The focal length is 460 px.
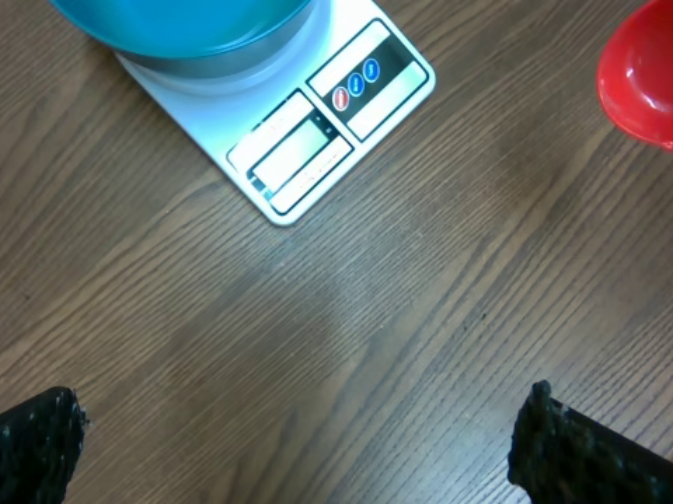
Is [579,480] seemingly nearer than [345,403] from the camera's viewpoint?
Yes

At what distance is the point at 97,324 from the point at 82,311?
0.014 metres

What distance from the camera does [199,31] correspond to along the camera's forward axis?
28.4cm

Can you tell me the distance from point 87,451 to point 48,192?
0.179 m

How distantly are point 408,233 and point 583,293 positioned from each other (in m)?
0.130

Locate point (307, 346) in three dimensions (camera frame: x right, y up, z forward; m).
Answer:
(-0.020, -0.064, 0.309)

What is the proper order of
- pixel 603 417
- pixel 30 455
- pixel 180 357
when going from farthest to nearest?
1. pixel 603 417
2. pixel 180 357
3. pixel 30 455

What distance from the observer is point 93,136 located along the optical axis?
307 mm

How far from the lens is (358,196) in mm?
321

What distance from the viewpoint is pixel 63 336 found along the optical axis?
0.295 metres

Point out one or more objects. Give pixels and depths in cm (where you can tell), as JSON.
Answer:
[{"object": "bowl", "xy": [184, 21]}, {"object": "scale", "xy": [331, 126], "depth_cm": 30.4}]

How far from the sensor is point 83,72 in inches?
12.22

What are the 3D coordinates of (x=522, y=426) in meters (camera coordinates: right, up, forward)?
(0.038, -0.036, 0.097)

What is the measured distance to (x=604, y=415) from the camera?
1.064ft

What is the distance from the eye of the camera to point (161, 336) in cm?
30.1

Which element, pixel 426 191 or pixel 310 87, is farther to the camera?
pixel 426 191

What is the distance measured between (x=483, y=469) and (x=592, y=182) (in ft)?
0.705

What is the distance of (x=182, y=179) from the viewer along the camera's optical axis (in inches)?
12.22
